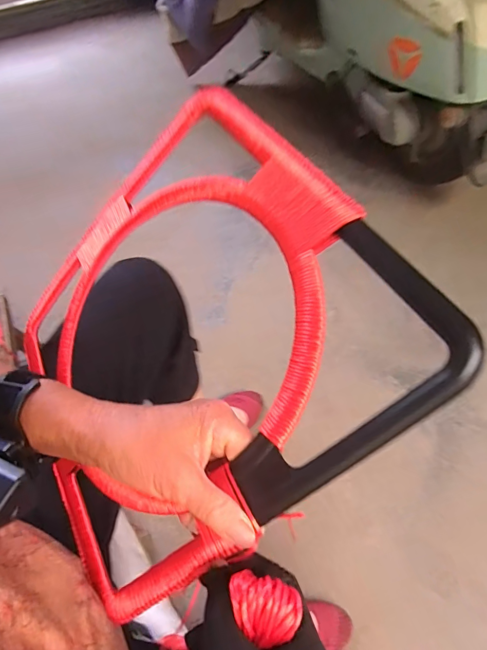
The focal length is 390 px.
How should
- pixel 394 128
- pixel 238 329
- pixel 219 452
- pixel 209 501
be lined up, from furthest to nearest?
pixel 394 128, pixel 238 329, pixel 219 452, pixel 209 501

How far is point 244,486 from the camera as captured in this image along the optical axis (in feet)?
0.808

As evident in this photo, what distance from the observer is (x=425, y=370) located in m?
0.992

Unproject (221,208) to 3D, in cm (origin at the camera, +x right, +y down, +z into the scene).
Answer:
(-8.0, -35.7, 128.3)

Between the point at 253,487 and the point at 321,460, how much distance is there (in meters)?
0.048

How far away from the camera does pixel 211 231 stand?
4.182 ft

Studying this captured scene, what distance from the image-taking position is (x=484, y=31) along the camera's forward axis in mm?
897

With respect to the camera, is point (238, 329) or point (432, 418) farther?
point (238, 329)

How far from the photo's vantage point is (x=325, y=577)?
751 mm

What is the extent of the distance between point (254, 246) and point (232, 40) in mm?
982

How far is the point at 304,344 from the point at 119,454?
0.132 m

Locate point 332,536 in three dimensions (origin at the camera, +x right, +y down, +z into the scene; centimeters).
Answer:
(17.9, 43.8, 78.6)

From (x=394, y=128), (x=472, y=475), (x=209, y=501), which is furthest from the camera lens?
(x=394, y=128)

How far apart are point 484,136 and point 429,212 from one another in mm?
267

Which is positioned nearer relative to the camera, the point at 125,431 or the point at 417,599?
the point at 125,431

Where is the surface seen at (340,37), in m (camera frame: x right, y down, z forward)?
(0.261, -0.801, 1.238)

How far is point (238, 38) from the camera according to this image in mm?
1662

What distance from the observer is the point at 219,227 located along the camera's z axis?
1.278m

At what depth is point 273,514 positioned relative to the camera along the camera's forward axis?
0.235m

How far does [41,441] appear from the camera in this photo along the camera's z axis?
24.2cm

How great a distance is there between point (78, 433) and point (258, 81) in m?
1.926

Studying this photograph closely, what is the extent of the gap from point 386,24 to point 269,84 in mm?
858

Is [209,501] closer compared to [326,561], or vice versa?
[209,501]
